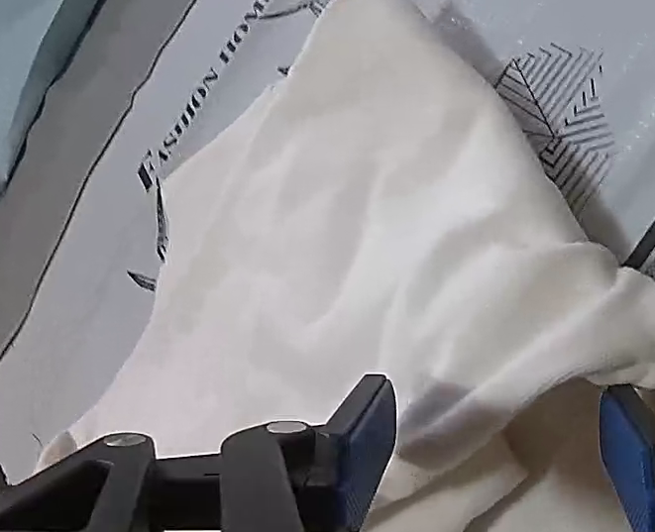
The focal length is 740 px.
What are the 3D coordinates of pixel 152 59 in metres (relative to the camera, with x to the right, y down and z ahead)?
(-0.102, -0.112, 0.395)

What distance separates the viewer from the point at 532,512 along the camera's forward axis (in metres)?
0.15

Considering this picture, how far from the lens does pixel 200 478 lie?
3.69 inches

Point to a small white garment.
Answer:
[384,233]

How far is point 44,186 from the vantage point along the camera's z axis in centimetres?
45.8

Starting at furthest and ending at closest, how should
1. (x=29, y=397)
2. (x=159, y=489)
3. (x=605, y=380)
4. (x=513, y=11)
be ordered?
1. (x=29, y=397)
2. (x=513, y=11)
3. (x=605, y=380)
4. (x=159, y=489)

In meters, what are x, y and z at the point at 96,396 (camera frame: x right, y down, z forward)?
(-0.113, 0.062, 0.340)

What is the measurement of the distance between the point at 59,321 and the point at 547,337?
0.32 metres

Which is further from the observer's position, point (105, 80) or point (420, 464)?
point (105, 80)

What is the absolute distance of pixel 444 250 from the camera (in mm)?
156

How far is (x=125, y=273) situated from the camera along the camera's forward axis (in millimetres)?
348

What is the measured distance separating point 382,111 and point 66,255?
27.6cm

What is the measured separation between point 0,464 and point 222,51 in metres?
0.28

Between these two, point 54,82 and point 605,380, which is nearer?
point 605,380

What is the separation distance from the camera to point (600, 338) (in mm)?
130

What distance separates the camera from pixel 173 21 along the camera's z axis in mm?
392

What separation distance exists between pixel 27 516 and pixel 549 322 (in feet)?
0.33

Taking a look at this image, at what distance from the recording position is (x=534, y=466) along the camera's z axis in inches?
5.86
